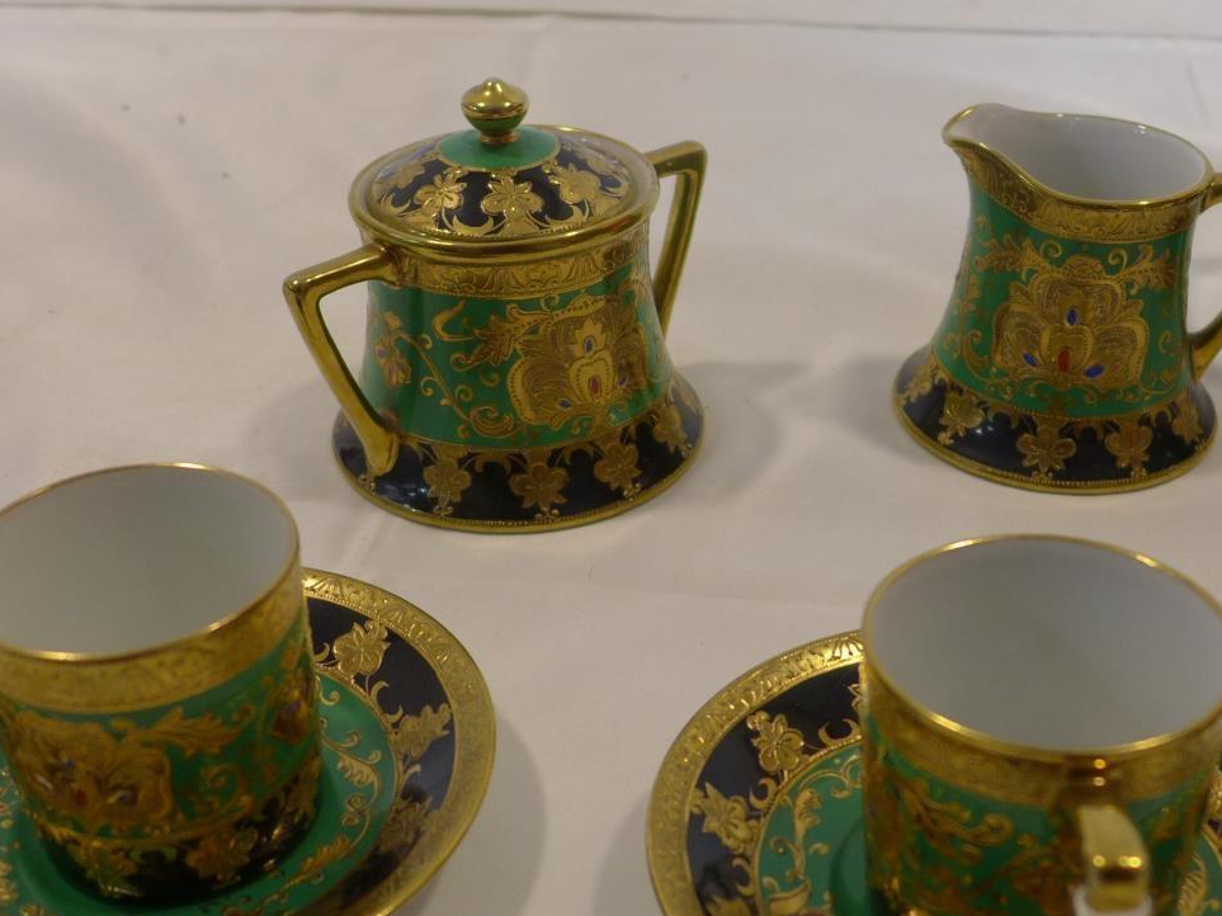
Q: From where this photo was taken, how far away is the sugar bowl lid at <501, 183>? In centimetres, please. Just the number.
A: 43.4
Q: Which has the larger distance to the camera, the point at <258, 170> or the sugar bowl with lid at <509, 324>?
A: point at <258, 170>
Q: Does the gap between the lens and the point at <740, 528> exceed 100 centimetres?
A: Nope.
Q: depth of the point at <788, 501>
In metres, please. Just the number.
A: 0.479
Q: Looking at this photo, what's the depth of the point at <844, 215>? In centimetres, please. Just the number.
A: 60.4
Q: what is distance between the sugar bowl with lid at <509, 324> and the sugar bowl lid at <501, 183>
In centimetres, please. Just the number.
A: 2.8
